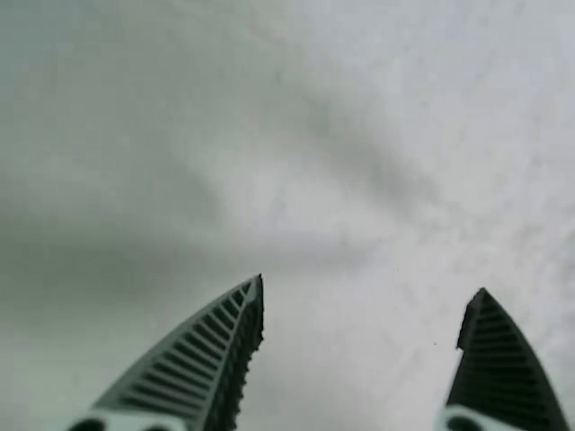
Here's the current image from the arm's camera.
Prompt: Tell me which of the point at [386, 333] and the point at [420, 229] sits nearer to the lens.
Response: The point at [420, 229]

Prompt: Which is further off, the point at [136, 400] or the point at [358, 137]?
Response: The point at [358, 137]

Prompt: From this vantage point, how far off is the point at [176, 341], in centimeters?
Response: 9.5 cm

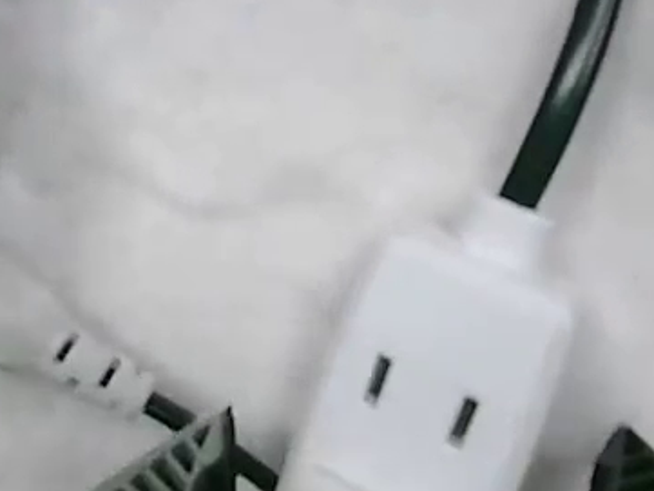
Prompt: From this vantage point, how far off is the point at [270, 274], in centimeters?
Response: 12.9 cm

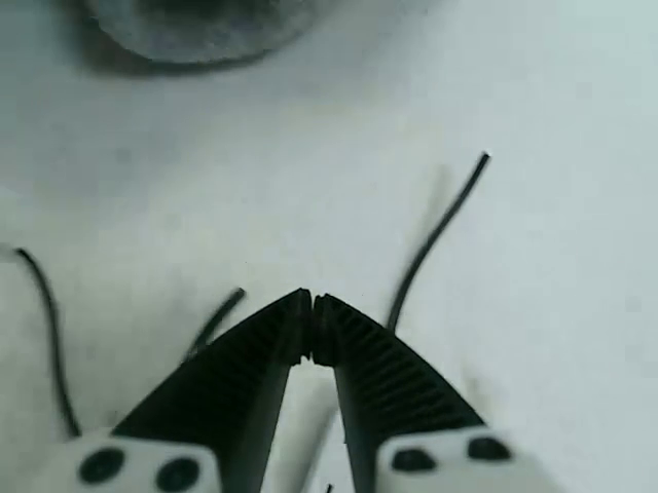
Prompt: From this vantage point, how far off is the point at [63, 79], in centimeters?
Response: 30.0 cm

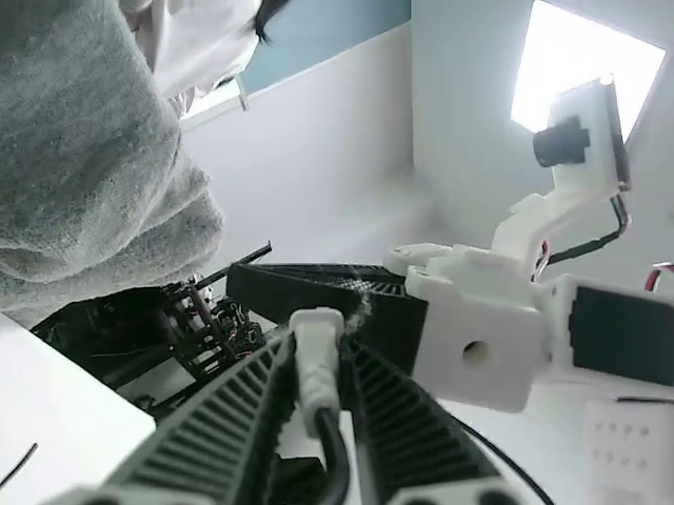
Prompt: From this vantage point, how far off is the point at [407, 210], in centimeters?
Response: 402.6 cm

